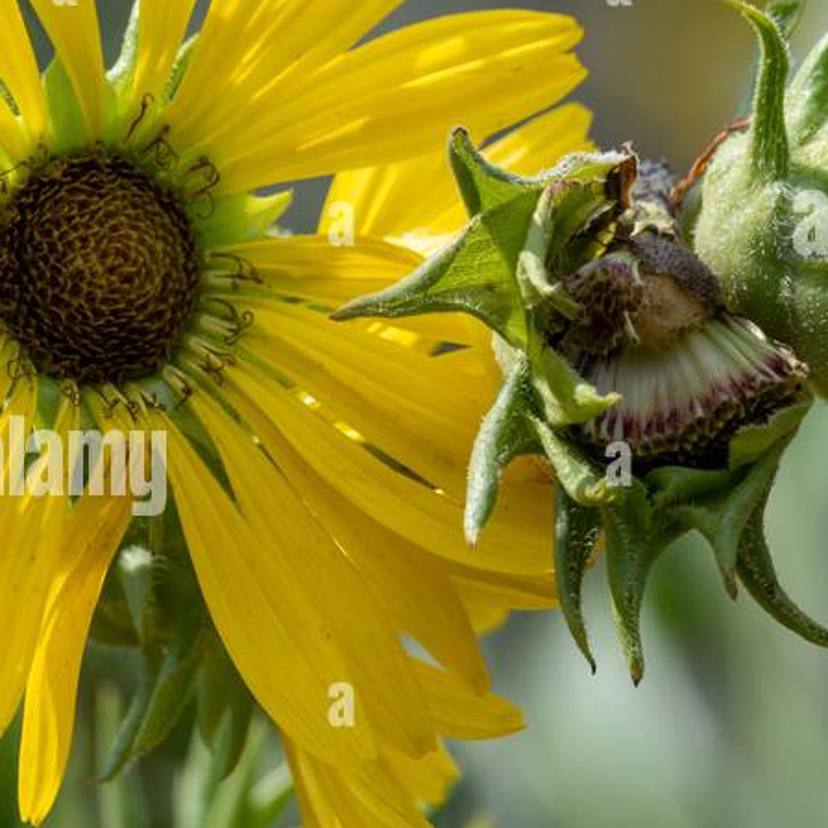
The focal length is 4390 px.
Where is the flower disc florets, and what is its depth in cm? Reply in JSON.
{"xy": [93, 268], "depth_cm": 38.0}
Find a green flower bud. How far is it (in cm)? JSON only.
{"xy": [614, 379], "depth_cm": 35.2}
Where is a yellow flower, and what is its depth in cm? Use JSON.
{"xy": [119, 291], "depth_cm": 37.9}
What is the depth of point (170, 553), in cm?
37.2
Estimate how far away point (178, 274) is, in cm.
38.8
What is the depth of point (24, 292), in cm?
38.3
